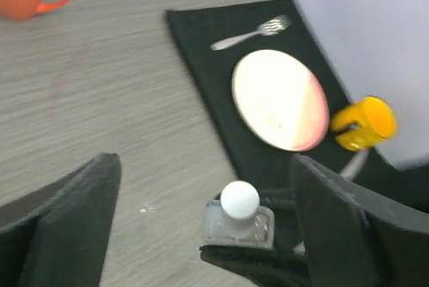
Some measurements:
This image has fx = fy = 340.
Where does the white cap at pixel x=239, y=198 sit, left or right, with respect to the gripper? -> right
